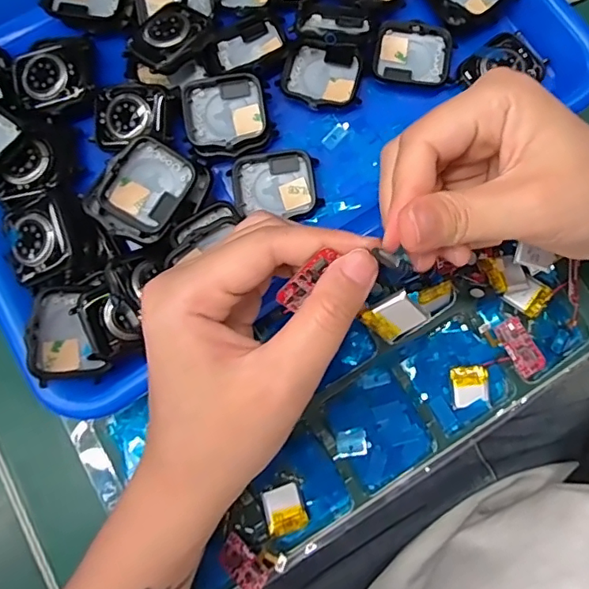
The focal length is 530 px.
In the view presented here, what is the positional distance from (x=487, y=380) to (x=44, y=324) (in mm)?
218

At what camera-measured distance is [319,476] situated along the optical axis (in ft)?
0.947

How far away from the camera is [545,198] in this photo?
17.2cm

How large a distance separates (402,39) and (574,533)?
0.908 ft

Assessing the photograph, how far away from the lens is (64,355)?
0.895 feet

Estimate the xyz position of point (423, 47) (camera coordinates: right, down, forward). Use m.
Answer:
(0.073, -0.140, 0.275)

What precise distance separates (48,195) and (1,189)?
1.17 inches

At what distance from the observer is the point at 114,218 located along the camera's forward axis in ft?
0.887

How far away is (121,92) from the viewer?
11.05 inches

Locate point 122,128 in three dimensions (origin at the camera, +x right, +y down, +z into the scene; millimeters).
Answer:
(-88, -89, 280)

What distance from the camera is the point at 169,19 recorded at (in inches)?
10.81

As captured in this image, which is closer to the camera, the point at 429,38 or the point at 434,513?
the point at 429,38

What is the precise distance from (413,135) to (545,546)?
229mm

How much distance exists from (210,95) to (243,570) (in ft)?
0.775

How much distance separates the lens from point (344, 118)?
28.0 centimetres

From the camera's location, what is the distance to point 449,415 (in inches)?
10.90

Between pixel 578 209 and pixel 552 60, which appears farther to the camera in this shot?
pixel 552 60

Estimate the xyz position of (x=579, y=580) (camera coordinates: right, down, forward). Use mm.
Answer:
(136, 132, 258)

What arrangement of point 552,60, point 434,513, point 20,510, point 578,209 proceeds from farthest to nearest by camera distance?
point 434,513, point 20,510, point 552,60, point 578,209

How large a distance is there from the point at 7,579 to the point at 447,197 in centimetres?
29.5

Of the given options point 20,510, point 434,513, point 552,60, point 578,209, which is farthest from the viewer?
point 434,513

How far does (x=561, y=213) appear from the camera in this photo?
174 mm

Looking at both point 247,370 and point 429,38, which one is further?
point 429,38
